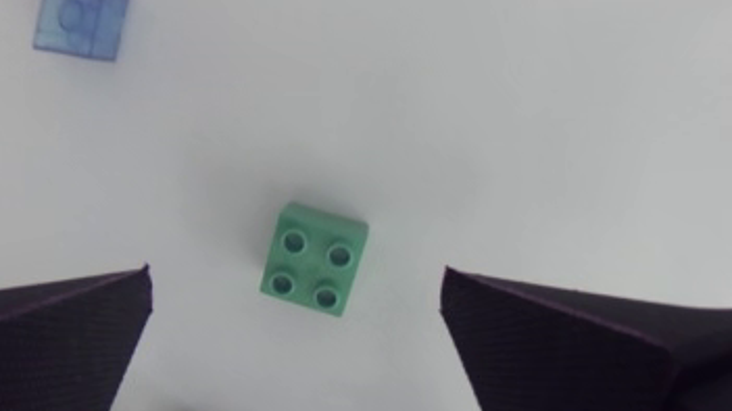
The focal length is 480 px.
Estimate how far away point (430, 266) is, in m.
0.17
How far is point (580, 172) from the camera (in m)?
0.16
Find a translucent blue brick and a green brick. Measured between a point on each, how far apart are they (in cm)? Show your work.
Translucent blue brick: at (82, 15), depth ~ 16.2 cm
Green brick: at (309, 270), depth ~ 16.3 cm
Offset across the image ~ 12.8 cm
Depth offset = 16.3 - 16.2 = 0.1 cm
Total distance = sqrt(offset across the image**2 + depth offset**2) = sqrt(12.8**2 + 0.1**2) = 12.8 cm
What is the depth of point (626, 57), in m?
0.15
